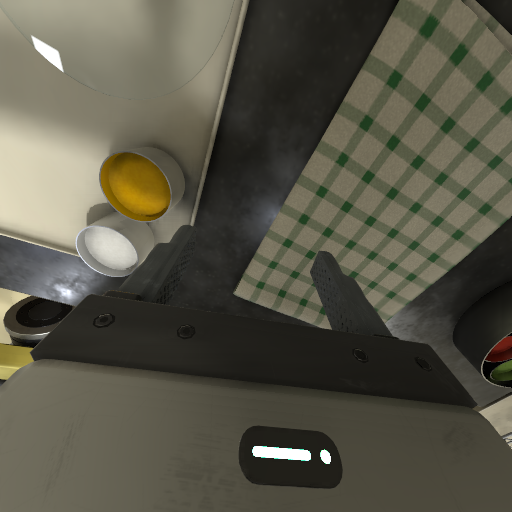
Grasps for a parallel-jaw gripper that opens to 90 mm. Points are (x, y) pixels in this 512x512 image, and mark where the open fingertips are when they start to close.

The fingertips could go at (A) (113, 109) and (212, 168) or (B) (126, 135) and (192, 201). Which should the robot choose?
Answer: B

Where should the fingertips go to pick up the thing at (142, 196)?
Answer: [[124, 137], [177, 217]]

